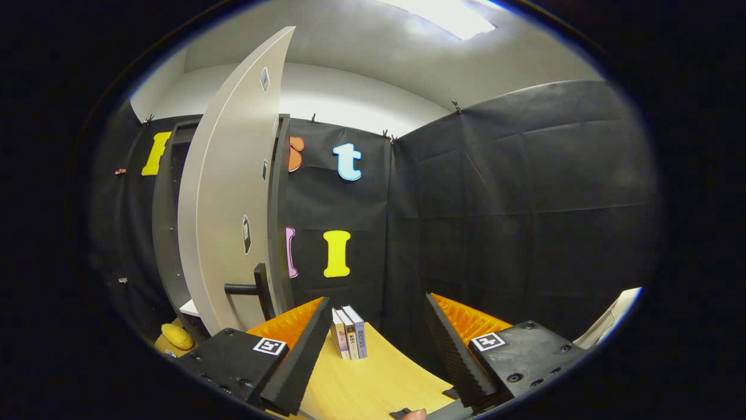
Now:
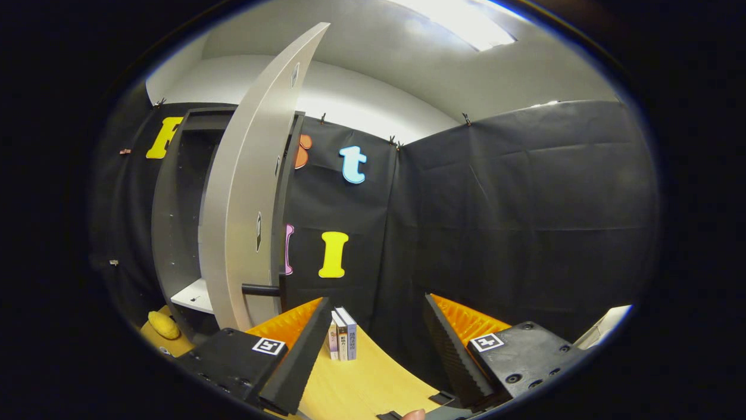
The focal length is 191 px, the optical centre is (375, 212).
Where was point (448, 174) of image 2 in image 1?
[444, 163]
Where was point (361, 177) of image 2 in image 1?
[357, 173]
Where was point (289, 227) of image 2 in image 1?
[289, 229]
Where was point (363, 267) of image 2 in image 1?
[368, 264]
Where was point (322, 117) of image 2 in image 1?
[312, 118]
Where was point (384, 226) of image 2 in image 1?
[386, 221]
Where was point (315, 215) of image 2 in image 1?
[315, 216]
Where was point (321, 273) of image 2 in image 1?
[326, 273]
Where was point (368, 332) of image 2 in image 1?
[379, 329]
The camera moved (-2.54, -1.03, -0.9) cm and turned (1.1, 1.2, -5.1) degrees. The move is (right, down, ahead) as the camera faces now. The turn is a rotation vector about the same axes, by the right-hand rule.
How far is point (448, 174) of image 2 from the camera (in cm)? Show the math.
Match in image 1: (444, 163)
Lens distortion: too large to triangulate
Estimated depth: about 94.5 cm
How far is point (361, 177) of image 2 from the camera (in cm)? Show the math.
Match in image 1: (357, 173)
Lens distortion: small
Corrected for the turn = (357, 173) rotated by (-1.1, -1.2, 5.1) degrees = (356, 175)
Disparity in x = 356 - 361 = -5 px, too small to triangulate
Estimated depth: about 126.2 cm
